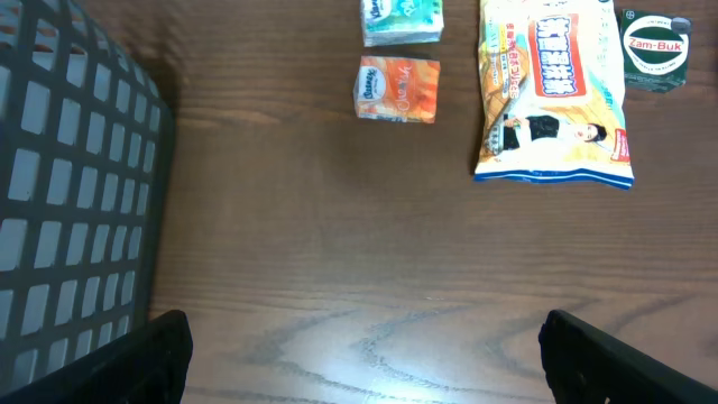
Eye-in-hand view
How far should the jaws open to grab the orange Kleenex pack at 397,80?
roughly 7.3 centimetres
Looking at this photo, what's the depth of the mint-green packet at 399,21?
Roughly 32.9 centimetres.
